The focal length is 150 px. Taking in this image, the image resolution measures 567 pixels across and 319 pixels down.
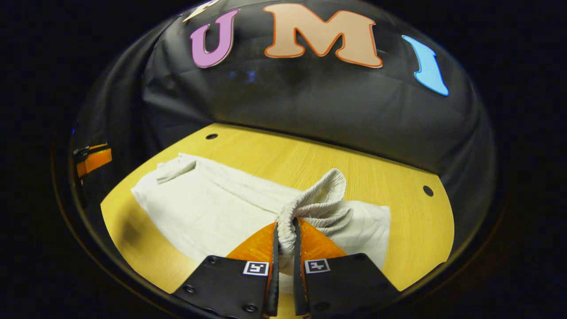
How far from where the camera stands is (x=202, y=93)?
54.1 cm

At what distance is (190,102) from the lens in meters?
0.573

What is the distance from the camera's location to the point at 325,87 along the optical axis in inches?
14.46

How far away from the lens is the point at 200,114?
2.106 feet

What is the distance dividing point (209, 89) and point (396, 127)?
2.598 feet

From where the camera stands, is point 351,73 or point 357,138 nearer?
point 351,73

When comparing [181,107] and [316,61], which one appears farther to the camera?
[181,107]

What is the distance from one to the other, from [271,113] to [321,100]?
0.201m

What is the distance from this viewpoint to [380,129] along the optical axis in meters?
0.372

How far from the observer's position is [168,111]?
1.927ft

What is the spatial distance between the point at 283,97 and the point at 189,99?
52.8 centimetres

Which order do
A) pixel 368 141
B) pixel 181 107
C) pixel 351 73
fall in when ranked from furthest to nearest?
pixel 181 107
pixel 368 141
pixel 351 73

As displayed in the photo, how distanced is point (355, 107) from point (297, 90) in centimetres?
19.8

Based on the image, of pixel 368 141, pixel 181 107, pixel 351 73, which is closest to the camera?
pixel 351 73

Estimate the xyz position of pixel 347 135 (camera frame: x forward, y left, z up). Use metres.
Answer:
(0.441, -0.216, 0.107)

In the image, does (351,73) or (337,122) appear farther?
(337,122)

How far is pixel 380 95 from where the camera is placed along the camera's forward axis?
30.5 centimetres

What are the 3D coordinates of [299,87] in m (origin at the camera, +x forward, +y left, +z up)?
(0.402, -0.048, 0.282)

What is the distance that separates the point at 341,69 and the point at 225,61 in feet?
1.486

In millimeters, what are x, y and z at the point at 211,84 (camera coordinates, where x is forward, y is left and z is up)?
(501, 337, 415)

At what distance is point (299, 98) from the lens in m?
0.429

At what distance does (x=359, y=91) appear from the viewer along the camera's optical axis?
33.1cm

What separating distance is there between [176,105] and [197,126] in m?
0.211
